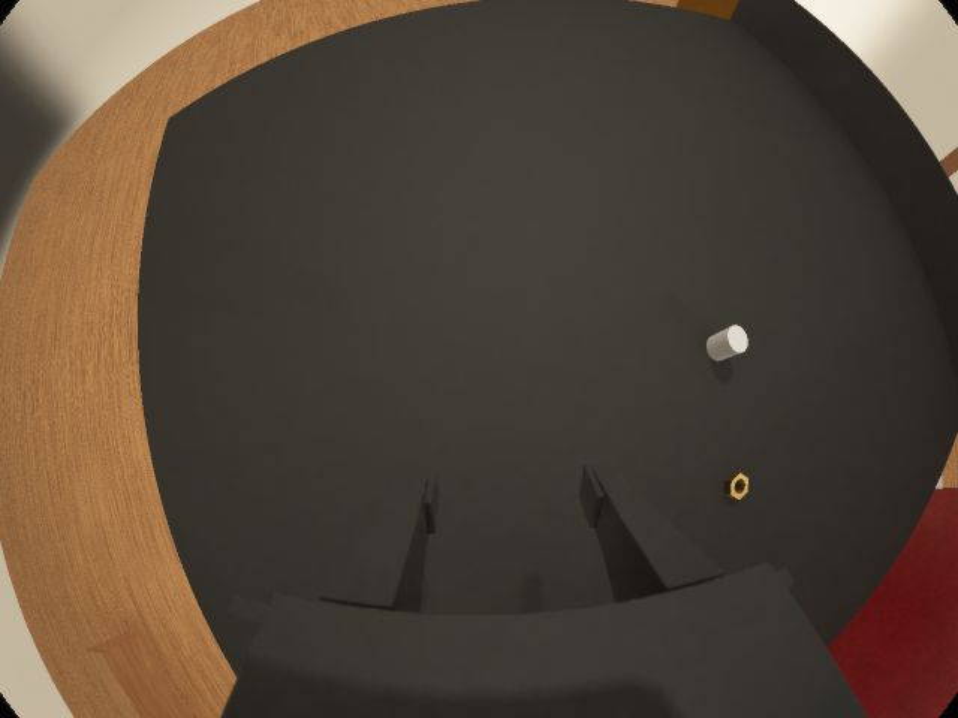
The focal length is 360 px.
How much distance separates the camera from the nut? Report lengths in millimetres. Answer: approximately 193 millimeters
what's the in-plane offset to the cap from the tool tip's line
Report lengths in millimetres. Answer: right: 147 millimeters, up: 27 millimeters
In this image, is the point at (505, 83) less than 200 millimeters from the tips of the fingers? Reply YES or NO. Answer: NO
